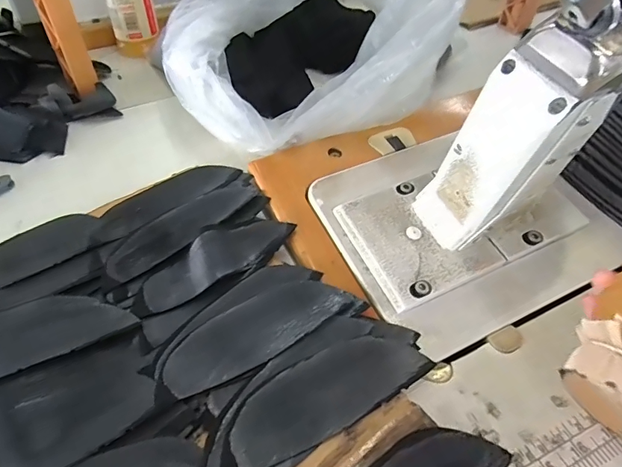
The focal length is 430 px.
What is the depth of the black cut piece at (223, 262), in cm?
34.6
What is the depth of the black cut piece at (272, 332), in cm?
30.9
